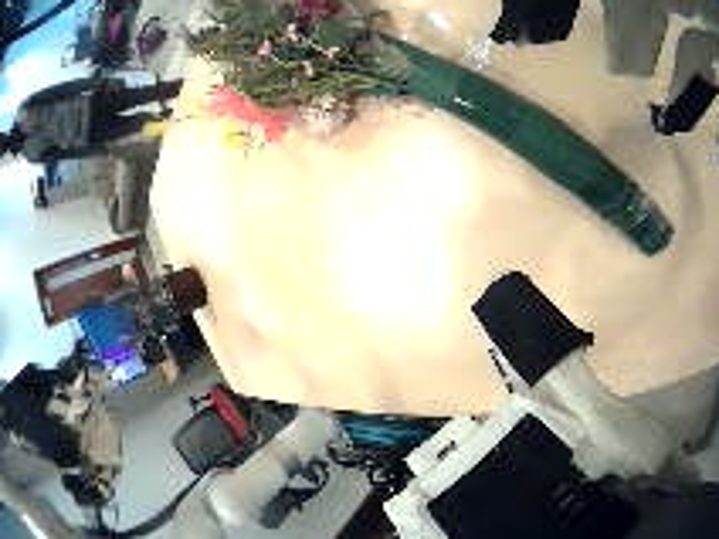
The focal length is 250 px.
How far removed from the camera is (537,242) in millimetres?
193

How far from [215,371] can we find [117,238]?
109.06 inches

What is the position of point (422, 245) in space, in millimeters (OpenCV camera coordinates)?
(63, -24, 254)

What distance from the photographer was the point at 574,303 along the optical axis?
0.606 feet

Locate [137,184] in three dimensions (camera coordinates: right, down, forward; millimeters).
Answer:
(-2572, -1022, 2269)

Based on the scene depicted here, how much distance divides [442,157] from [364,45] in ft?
0.379

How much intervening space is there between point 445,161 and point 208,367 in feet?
10.320

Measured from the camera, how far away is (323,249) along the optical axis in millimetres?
329

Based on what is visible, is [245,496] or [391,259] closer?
[391,259]

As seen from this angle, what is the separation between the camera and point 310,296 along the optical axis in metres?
0.372

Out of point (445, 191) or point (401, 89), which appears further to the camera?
point (445, 191)

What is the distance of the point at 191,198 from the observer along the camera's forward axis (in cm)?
50.9

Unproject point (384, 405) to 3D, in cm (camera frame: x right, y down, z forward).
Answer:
(4.0, 20.4, 35.6)

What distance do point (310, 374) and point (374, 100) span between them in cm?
43.3

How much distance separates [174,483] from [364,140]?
2.976 metres

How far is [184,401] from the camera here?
216.8 cm

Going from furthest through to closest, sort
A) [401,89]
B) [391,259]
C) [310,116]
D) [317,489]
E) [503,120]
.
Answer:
[317,489]
[391,259]
[310,116]
[401,89]
[503,120]

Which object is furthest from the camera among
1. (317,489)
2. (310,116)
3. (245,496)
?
(317,489)

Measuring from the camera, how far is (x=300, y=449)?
1.502 ft

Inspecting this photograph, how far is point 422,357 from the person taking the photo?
0.294m

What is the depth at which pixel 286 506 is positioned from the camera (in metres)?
1.076

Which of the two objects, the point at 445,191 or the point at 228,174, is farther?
the point at 228,174

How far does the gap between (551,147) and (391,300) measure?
21.6 centimetres
